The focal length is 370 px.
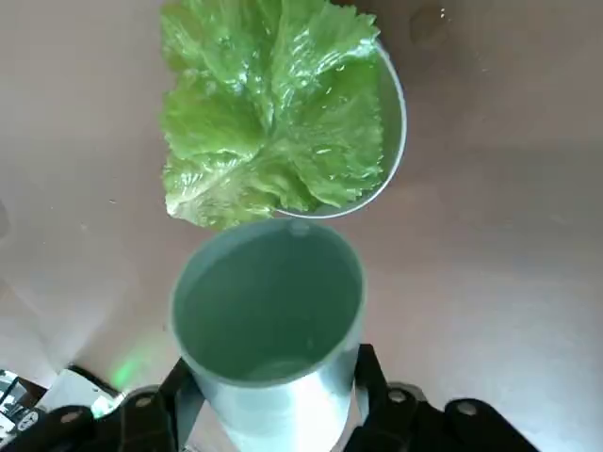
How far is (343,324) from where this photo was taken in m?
0.157

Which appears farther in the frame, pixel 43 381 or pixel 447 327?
pixel 43 381

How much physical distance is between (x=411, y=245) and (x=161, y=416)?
20.7 cm

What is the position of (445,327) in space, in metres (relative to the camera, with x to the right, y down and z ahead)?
(0.118, 0.083, 0.302)

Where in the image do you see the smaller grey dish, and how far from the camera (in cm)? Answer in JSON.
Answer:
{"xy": [394, 132], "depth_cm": 17.3}

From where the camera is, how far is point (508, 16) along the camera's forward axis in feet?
0.555

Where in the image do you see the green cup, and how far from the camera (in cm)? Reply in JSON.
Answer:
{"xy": [268, 315], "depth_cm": 17.2}

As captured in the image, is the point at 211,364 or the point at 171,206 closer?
the point at 211,364

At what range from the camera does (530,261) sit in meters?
0.237

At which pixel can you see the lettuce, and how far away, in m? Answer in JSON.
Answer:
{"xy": [264, 108], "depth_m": 0.188}

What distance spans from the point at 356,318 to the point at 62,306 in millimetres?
648

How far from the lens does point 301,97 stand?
17.6 centimetres

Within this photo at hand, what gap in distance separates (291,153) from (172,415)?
0.136 m

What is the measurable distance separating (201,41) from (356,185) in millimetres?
101

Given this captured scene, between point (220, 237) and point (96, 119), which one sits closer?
point (220, 237)

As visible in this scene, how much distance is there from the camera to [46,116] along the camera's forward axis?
0.333 meters

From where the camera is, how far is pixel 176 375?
0.123 m

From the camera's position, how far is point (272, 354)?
0.592ft

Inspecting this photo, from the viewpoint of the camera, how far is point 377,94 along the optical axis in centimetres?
16.7

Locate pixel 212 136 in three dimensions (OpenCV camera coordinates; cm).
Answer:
(-4.6, -4.7, 18.6)
